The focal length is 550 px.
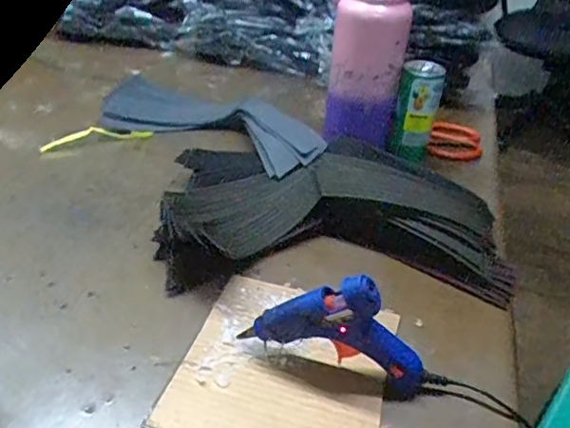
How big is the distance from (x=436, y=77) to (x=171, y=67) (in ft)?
1.597

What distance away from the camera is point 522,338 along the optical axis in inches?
58.17

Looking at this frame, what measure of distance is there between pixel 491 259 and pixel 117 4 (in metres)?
0.768

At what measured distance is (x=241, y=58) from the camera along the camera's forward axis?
3.105ft

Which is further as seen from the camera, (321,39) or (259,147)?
(321,39)

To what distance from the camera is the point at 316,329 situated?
1.327 feet

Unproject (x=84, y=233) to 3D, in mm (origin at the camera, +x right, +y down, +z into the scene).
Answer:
(-205, 20, 560)

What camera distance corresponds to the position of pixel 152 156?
68.1 cm

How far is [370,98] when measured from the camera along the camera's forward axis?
26.68 inches

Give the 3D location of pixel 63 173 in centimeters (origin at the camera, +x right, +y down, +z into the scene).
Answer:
(-25.8, -4.7, 63.9)

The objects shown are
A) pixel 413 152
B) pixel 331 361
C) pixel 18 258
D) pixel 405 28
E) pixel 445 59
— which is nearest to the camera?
pixel 331 361

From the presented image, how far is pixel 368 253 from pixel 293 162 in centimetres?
13.3

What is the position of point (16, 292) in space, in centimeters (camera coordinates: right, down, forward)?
(-23.7, 6.9, 48.5)

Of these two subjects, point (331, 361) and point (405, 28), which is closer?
point (331, 361)

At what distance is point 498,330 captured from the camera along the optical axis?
48.2cm

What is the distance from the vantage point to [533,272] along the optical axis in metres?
1.479

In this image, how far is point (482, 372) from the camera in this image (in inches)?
17.35

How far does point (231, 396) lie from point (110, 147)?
40.5cm

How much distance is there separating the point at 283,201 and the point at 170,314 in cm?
18.3

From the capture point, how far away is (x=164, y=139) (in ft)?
2.373

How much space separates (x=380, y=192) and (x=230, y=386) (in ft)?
0.834

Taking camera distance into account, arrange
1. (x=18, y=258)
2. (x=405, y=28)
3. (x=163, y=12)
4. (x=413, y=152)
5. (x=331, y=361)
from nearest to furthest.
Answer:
(x=331, y=361) < (x=18, y=258) < (x=405, y=28) < (x=413, y=152) < (x=163, y=12)

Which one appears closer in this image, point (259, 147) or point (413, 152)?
point (259, 147)
